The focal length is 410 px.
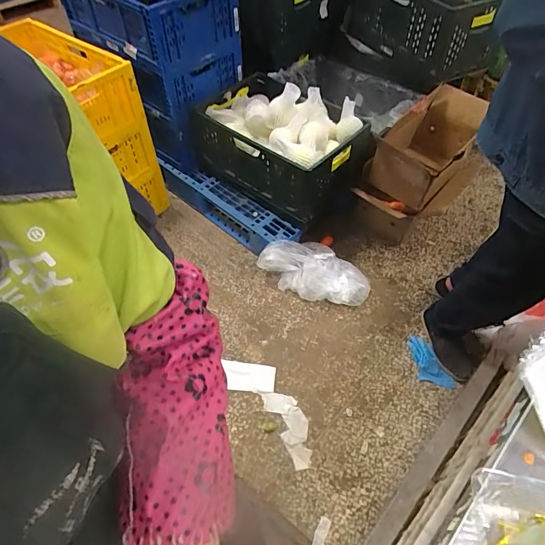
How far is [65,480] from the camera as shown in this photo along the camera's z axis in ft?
0.872

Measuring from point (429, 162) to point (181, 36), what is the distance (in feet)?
3.440

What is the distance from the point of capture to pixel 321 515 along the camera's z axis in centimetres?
116.8

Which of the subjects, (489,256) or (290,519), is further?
(290,519)

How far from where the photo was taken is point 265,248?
1.526 metres

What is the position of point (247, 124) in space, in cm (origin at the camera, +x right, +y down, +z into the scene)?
(-9.2, -55.3, 152.2)

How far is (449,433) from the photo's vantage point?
126.6 cm

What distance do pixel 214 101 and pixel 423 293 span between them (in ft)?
3.593

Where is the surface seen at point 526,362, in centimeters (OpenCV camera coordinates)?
(28.9, 10.2, 46.4)

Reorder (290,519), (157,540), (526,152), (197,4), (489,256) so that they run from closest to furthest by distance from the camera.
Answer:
(157,540)
(526,152)
(489,256)
(290,519)
(197,4)

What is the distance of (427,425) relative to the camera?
129.7 centimetres

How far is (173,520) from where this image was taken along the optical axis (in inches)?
12.92

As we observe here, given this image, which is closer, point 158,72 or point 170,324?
point 170,324

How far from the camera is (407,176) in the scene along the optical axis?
4.846 feet

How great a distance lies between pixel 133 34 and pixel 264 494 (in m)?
1.533

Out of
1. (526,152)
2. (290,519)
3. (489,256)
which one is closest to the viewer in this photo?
(526,152)

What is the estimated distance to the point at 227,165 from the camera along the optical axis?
164.4 centimetres

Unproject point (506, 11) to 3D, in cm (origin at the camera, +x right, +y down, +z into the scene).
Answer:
(37.6, -42.0, 63.9)

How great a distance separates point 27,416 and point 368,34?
1.865 metres

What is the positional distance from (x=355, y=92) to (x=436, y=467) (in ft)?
5.002

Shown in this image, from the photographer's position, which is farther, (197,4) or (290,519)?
(197,4)

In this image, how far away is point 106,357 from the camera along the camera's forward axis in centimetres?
23.9

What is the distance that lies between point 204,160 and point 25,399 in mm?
1595
